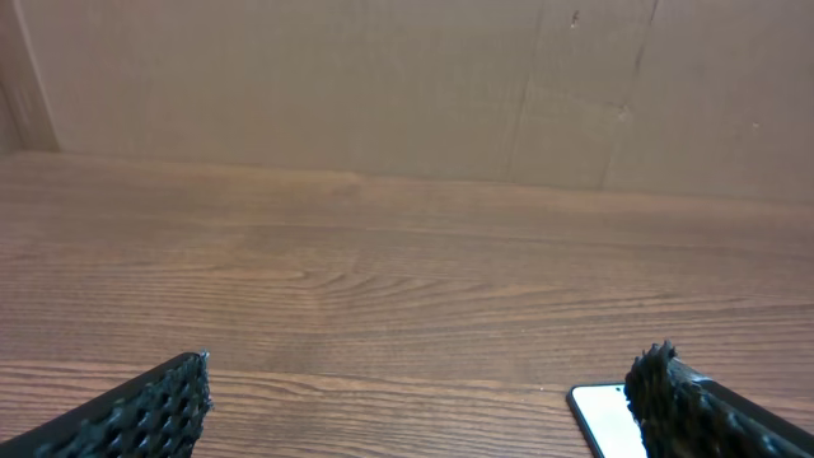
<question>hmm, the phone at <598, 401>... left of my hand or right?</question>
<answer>right</answer>
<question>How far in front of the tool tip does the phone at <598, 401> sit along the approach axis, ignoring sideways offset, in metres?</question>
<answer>0.134 metres</answer>
